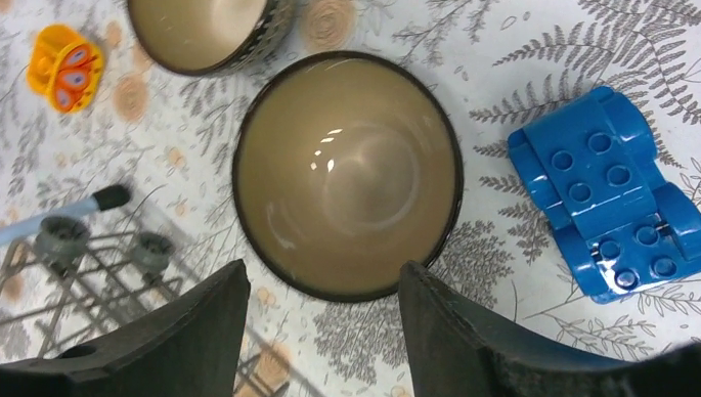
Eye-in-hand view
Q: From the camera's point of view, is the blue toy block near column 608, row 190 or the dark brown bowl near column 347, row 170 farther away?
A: The dark brown bowl
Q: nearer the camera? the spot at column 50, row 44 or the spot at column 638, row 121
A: The spot at column 638, row 121
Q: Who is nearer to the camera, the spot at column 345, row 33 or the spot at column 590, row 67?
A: The spot at column 590, row 67
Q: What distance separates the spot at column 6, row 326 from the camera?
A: 17.7 inches
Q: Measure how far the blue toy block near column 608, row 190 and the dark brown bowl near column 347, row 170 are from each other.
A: 5.4 inches
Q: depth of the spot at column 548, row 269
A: 9.6 inches
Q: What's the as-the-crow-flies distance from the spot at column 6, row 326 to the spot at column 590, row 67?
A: 22.8 inches
